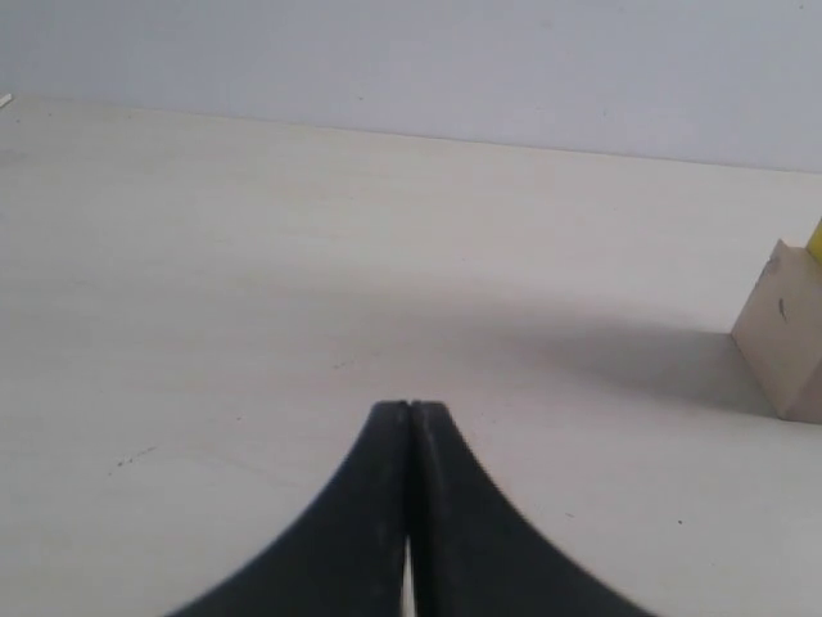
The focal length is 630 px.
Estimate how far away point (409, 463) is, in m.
0.095
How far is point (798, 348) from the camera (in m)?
0.374
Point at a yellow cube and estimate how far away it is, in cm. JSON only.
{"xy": [814, 241], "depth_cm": 38.4}
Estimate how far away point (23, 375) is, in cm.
35.1
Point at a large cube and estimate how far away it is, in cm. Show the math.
Location: (784, 337)
Opposite edges: (776, 244), (776, 413)
Apparent size = 413 - 244 = 169 px
Real size ≈ 10.5 cm
Distance from the camera = focal length · real size / apparent size = 630 · 10.5 / 169 = 39.1 cm
